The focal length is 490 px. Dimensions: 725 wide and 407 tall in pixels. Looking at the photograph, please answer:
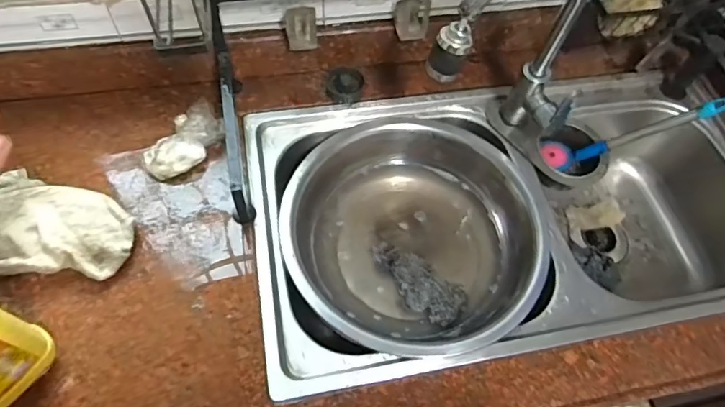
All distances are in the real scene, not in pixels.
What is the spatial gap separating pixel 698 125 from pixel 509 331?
538 mm

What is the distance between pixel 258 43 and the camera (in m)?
0.747

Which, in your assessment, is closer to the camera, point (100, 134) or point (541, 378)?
point (541, 378)

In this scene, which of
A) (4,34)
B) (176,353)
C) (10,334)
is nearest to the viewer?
(10,334)

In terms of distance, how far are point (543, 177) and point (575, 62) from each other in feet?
0.794

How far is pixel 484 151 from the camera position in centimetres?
78.8

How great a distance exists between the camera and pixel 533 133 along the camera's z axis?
0.815 metres

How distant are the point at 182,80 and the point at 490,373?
62.0cm

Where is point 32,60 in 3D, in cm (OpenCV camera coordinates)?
(-47.7, -20.8, 70.8)

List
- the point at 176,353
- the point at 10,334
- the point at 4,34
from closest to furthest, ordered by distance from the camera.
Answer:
1. the point at 10,334
2. the point at 176,353
3. the point at 4,34

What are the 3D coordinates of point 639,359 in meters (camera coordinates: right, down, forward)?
(0.349, 0.195, 0.628)

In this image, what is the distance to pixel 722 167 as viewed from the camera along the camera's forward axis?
2.724 ft

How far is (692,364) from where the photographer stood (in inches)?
24.89

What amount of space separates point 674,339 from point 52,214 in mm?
808

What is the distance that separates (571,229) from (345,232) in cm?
43.9

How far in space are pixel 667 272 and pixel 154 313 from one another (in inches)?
33.41

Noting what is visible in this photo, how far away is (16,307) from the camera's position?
2.008 feet

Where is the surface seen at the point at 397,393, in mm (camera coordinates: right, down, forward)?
(42, 224, 591)

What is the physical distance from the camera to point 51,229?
2.011 feet

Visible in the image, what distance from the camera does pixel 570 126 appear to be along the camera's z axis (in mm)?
825

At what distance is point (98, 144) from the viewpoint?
739 mm

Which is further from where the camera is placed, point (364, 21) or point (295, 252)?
point (364, 21)

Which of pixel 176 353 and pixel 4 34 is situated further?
pixel 4 34
